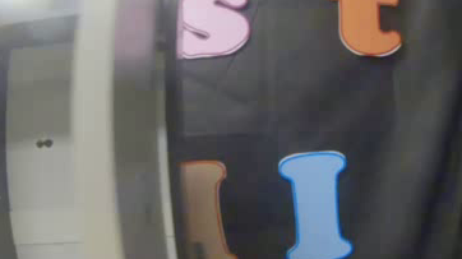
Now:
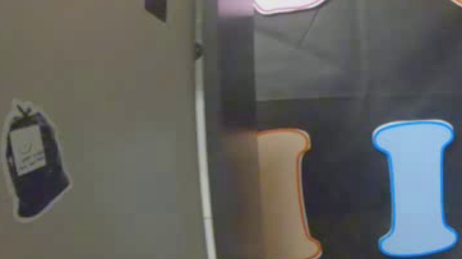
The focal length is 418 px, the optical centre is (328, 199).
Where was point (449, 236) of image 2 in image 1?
[345, 247]
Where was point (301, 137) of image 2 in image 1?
[219, 168]
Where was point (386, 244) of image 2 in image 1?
[292, 255]
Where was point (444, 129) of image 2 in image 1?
[338, 159]
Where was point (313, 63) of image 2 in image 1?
[228, 103]
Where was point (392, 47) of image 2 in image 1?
[295, 89]
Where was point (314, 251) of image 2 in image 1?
out of view
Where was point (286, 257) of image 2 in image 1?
out of view
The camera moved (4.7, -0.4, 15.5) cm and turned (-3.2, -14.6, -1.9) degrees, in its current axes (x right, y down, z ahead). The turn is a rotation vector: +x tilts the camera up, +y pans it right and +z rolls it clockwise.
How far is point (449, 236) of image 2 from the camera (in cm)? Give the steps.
Same point in image 1: (345, 247)
Lens distortion: too large to triangulate
Depth by eye ≈ 85.5 cm
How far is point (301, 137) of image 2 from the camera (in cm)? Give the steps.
Same point in image 1: (219, 168)
Lens distortion: too large to triangulate
Depth by eye ≈ 82.3 cm
